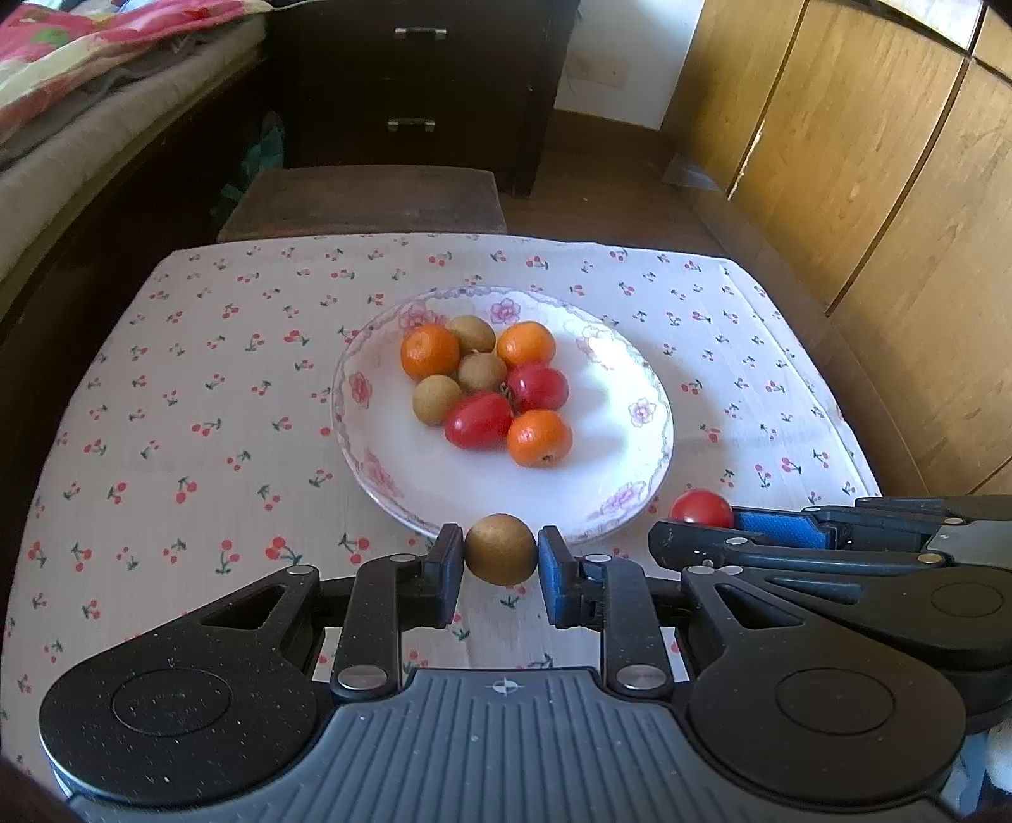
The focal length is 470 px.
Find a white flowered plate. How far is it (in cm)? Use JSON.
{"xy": [625, 436], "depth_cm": 26.7}
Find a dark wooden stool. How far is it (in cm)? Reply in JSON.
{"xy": [367, 199], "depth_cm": 41.7}
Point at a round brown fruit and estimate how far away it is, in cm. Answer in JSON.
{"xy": [500, 547], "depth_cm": 14.7}
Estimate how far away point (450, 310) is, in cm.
29.6
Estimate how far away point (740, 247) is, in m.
0.935
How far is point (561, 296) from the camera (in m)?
0.367
